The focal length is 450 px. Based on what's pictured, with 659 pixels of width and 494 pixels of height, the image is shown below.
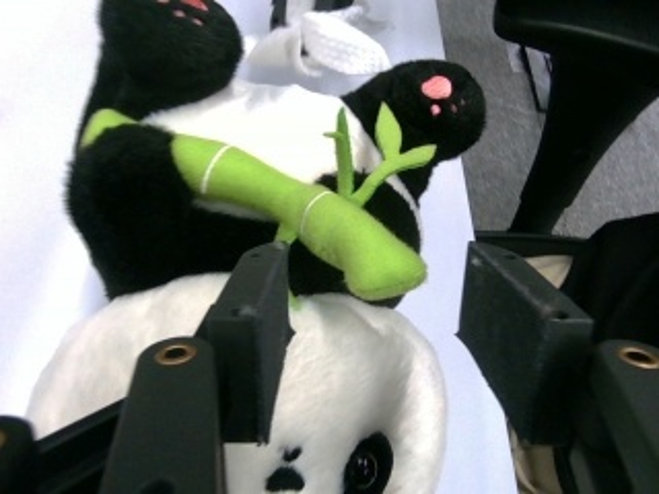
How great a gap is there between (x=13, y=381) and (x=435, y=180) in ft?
0.83

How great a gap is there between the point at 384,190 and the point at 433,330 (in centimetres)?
11.2

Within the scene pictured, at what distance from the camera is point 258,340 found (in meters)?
0.07

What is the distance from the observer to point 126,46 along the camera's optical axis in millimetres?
153

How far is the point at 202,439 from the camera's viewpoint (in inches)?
2.05

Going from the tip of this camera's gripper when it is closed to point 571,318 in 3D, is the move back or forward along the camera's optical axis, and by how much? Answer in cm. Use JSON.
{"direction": "back", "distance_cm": 4.3}

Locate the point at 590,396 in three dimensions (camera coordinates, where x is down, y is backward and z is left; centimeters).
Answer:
(2.3, -6.8, -4.1)

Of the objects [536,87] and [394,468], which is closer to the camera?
[394,468]

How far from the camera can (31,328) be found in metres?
0.23

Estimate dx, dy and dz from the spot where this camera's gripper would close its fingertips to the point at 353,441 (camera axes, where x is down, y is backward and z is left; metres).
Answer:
(0.045, -0.007, 0.005)

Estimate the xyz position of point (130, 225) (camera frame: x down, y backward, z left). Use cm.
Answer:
(-0.6, -13.5, 5.9)

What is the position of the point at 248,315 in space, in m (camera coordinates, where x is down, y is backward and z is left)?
(0.011, -0.071, 0.013)

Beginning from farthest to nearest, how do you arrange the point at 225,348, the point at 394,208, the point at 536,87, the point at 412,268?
1. the point at 536,87
2. the point at 394,208
3. the point at 412,268
4. the point at 225,348

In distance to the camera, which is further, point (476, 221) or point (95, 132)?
point (476, 221)

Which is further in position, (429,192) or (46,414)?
(429,192)

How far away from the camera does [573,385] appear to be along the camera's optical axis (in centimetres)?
7.3

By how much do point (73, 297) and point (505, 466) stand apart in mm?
234

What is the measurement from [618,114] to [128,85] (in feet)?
1.33

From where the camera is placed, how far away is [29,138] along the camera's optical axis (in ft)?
0.91

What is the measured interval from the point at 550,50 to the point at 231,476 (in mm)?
363

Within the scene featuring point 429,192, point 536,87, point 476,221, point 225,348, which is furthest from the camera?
point 536,87

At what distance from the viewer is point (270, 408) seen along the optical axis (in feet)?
0.26

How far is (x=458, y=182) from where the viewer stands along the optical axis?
0.28m

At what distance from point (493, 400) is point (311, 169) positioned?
0.15 m

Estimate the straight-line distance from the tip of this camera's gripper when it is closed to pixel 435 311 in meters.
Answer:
0.14

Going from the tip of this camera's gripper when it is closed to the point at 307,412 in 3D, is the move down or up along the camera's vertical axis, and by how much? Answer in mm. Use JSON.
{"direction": "down", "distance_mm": 33}

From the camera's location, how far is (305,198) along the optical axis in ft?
0.44
